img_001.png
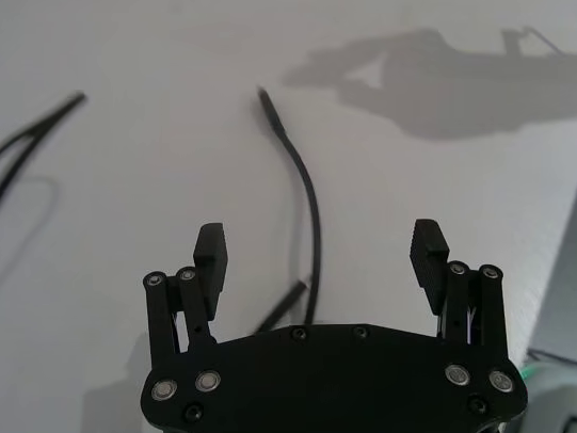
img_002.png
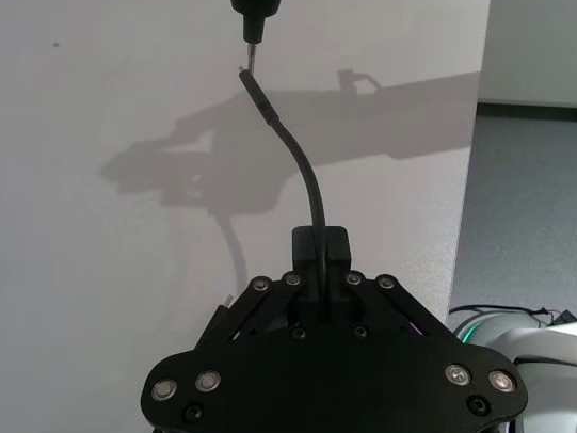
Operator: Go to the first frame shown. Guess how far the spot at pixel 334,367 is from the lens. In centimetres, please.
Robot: 10.3 centimetres
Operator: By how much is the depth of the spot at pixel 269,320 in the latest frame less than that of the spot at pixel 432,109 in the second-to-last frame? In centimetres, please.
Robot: 13.6 centimetres
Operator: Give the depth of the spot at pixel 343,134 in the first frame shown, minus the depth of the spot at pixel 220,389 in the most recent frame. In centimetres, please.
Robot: 16.8 centimetres
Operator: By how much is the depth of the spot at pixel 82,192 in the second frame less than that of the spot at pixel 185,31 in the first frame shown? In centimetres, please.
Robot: 7.6 centimetres
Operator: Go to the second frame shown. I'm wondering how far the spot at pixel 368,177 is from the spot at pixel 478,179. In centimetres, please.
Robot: 110.7 centimetres
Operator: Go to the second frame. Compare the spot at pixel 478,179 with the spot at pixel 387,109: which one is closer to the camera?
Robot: The spot at pixel 387,109
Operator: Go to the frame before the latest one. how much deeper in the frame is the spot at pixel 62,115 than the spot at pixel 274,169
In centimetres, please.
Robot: 4.4 centimetres
